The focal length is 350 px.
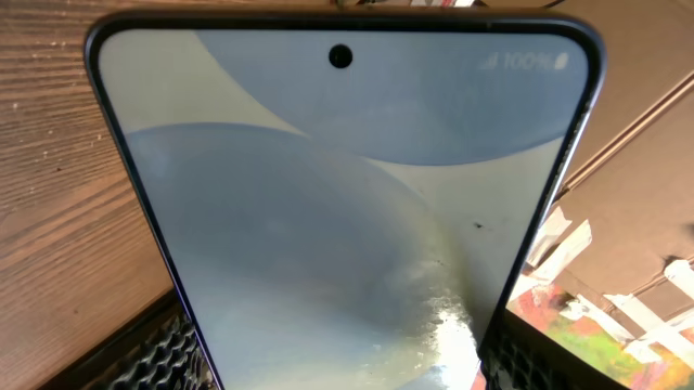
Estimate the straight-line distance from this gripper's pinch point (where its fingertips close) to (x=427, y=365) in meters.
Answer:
0.026

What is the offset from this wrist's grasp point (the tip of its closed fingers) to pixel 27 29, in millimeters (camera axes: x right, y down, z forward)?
(-100, -86, 15)

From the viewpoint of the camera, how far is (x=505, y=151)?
6.0 cm

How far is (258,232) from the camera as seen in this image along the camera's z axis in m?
0.071

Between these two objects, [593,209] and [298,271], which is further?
[593,209]

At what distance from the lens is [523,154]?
0.198ft

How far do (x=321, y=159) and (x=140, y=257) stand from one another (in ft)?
0.846

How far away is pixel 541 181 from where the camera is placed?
0.205 feet

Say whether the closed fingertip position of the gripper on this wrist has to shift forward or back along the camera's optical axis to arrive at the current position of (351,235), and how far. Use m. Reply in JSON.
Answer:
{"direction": "back", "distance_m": 0.024}

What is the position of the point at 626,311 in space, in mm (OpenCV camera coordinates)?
(737, 307, 922)

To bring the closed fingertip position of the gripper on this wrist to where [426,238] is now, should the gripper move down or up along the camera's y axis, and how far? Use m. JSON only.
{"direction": "up", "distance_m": 0.025}

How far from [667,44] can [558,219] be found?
0.424 m

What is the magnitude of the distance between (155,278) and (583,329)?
113.0 cm

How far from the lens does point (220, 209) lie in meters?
0.068

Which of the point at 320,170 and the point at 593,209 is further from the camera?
the point at 593,209

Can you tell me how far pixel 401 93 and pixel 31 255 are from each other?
0.678 ft

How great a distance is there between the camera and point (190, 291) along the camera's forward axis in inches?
3.18

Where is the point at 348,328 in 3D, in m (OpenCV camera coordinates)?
(0.000, 0.033, 0.087)

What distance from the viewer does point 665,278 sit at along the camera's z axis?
0.848 metres

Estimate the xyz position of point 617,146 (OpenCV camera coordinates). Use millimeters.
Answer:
(602, -109, 779)

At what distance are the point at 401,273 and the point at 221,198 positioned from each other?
4.0 centimetres

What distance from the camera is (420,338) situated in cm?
8.9

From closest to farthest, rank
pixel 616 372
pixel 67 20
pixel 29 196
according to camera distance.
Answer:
pixel 67 20 → pixel 29 196 → pixel 616 372

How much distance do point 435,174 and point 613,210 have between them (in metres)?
0.990

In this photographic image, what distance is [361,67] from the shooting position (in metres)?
0.054

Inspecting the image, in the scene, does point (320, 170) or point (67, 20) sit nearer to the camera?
point (320, 170)

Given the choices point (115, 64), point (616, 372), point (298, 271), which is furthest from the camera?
point (616, 372)
